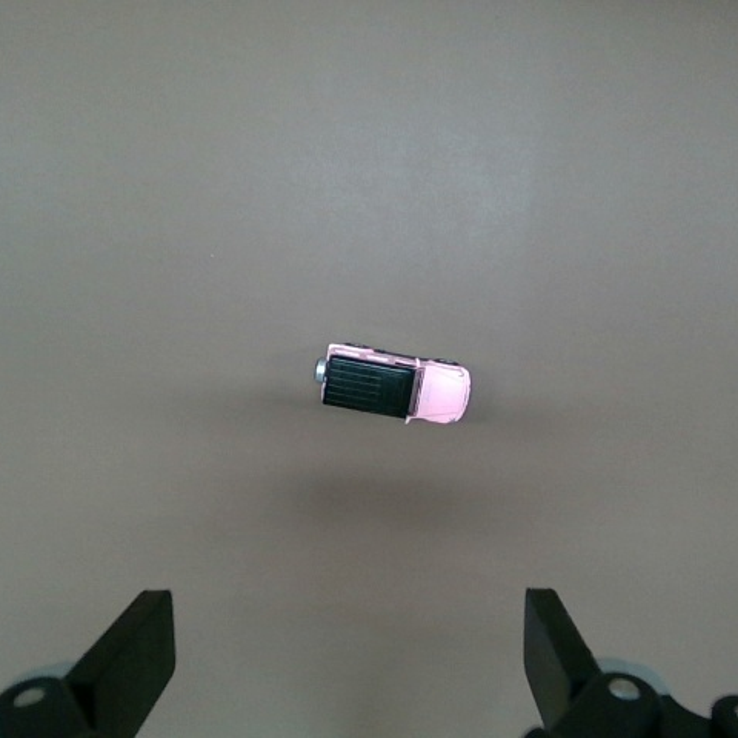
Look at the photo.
Q: How far should the end effector advance along its axis to be level with the pink jeep toy at pixel column 371, row 380, in cm?
A: 30.6 cm.
Q: For alignment with the pink jeep toy at pixel column 371, row 380, how much vertical motion in the tool frame does the gripper need, in cm?
A: 3.2 cm up.
